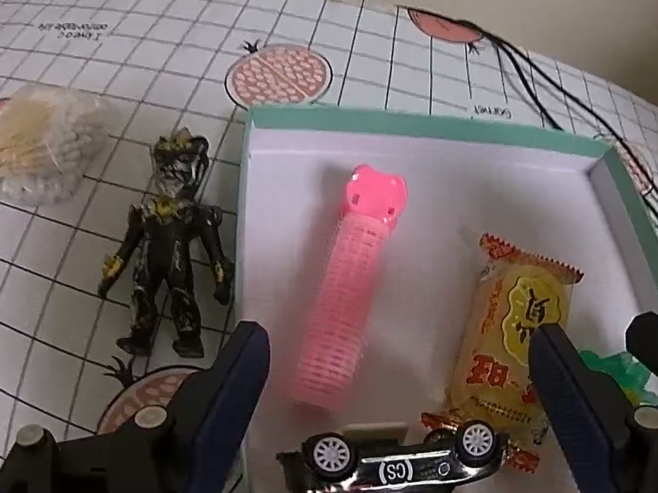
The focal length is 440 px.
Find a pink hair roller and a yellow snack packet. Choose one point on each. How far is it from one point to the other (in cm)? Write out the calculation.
Pink hair roller: at (355, 289), depth ≈ 17.1 cm
Yellow snack packet: at (514, 325), depth ≈ 17.9 cm
Gap in the image plane ≈ 6.8 cm
Depth gap = 17.9 − 17.1 = 0.8 cm
Straight-line distance = √(gap in the image plane² + depth gap²) = √(6.8² + 0.8²) = 6.8 cm
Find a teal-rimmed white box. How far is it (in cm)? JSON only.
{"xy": [420, 119], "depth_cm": 23.2}
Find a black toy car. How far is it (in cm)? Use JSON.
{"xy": [391, 470], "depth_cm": 10.9}
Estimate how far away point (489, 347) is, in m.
0.173
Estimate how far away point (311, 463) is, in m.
0.105
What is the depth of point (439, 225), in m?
0.229
